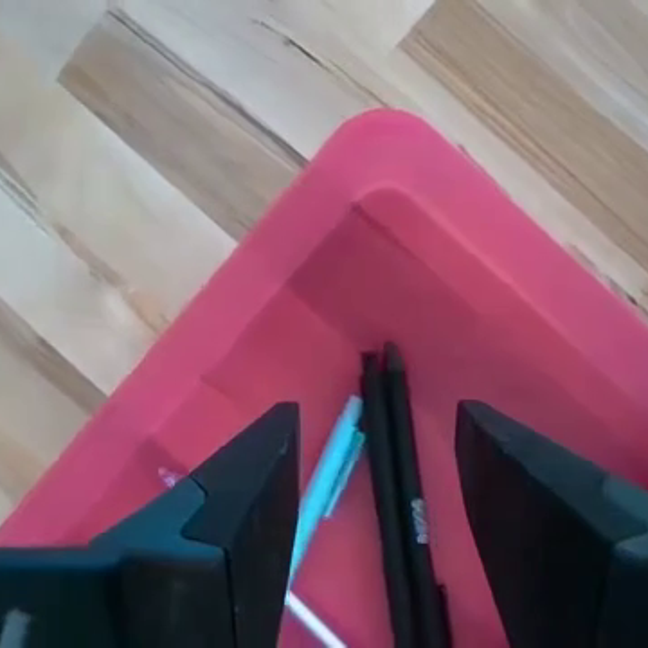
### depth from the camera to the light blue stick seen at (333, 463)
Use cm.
The camera is 23.9 cm from the light blue stick seen at (333, 463).

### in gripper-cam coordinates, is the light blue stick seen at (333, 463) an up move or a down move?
The answer is down.

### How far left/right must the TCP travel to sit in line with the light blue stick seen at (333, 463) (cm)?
0.9 cm left.

